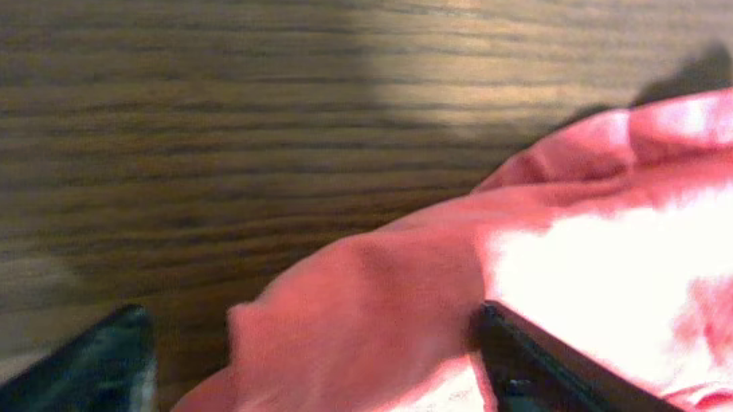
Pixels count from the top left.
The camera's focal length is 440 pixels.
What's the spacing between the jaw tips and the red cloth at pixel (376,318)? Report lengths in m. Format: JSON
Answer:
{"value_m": 0.017}
